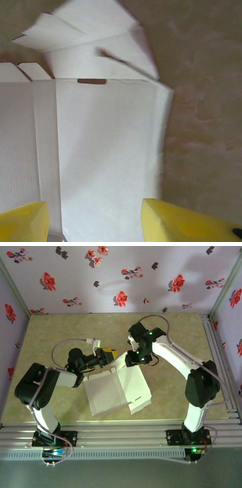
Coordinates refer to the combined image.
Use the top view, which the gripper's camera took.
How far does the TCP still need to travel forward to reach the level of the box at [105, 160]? 11.9 cm
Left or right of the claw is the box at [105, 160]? right
